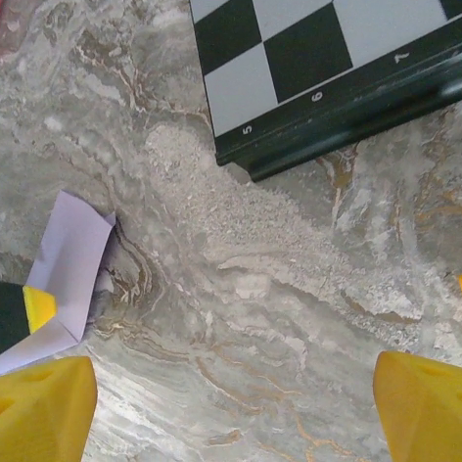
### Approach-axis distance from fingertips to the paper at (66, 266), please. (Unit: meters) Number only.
0.218

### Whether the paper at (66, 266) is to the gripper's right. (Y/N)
N

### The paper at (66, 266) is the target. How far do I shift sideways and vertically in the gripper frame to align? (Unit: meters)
left by 0.144, then down by 0.100

